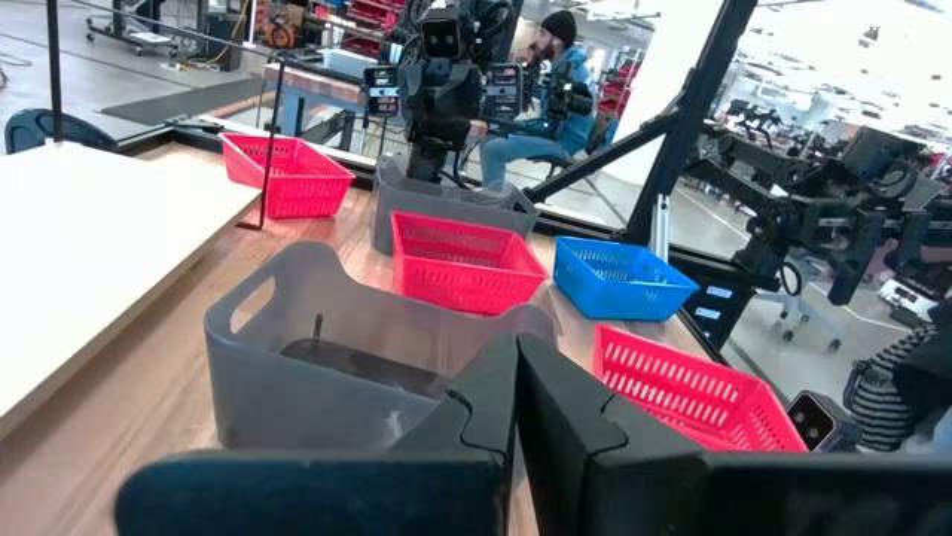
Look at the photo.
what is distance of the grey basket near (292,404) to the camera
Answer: 25.2 cm
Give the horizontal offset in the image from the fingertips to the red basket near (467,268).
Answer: left by 2.3 cm
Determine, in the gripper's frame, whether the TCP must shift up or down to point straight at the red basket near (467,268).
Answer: down
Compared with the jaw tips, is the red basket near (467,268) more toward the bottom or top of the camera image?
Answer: top
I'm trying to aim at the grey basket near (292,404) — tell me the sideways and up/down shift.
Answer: left by 10.9 cm and down by 9.6 cm
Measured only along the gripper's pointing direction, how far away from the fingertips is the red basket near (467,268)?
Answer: 33.5 cm
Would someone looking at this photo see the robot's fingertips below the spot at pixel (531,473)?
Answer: no
